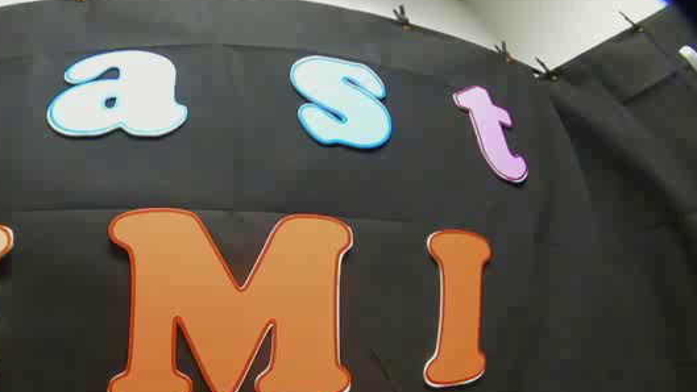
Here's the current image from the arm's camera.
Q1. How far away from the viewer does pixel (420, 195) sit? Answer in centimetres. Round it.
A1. 79 cm

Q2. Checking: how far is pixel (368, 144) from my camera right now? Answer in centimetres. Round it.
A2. 78 cm

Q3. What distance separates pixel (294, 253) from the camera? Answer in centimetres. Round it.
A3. 63 cm

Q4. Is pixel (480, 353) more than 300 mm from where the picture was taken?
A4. yes

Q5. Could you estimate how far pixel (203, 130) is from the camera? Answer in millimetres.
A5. 650 mm

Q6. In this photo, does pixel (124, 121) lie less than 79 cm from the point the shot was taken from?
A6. yes

